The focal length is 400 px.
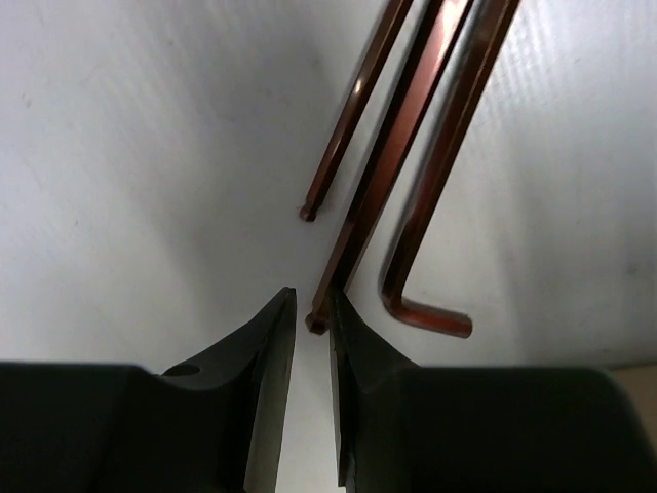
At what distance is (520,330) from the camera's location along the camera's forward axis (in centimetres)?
16.4

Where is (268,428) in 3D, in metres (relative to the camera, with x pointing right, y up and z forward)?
(-0.012, -0.036, 0.081)

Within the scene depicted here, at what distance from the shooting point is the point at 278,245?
15.3cm

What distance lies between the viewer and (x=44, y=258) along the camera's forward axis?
0.544 feet

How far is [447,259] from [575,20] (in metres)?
0.081

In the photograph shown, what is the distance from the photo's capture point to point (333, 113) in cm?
12.6

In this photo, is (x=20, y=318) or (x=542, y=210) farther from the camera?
(x=20, y=318)

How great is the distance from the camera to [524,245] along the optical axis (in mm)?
144

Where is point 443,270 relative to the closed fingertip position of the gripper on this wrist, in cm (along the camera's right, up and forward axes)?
(5.0, 1.0, 0.3)

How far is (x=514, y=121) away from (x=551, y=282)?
0.214 ft

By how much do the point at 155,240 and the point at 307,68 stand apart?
0.087 m

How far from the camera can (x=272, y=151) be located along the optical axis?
13.4cm

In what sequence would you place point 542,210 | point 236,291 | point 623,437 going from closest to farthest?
1. point 623,437
2. point 542,210
3. point 236,291

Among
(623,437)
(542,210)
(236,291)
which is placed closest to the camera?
(623,437)

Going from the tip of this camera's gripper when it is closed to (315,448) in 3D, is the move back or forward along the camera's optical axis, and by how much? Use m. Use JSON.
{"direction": "forward", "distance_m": 0.069}

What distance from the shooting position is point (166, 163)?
13.9cm

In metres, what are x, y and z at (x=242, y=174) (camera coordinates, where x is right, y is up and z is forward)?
(-0.030, 0.027, 0.139)

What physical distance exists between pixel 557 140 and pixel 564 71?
0.020 metres

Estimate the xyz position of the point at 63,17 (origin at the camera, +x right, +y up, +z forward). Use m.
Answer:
(-0.079, 0.070, 0.118)

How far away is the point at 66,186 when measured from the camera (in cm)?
14.7

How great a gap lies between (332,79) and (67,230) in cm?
11.9

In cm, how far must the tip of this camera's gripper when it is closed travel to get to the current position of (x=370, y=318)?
3.2

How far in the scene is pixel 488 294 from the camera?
0.513ft

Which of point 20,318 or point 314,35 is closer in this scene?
point 314,35

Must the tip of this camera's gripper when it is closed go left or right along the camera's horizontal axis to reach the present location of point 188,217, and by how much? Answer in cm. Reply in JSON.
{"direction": "left", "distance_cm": 4.6}

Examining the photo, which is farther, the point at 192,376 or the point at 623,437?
the point at 192,376

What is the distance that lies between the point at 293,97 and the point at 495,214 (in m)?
0.078
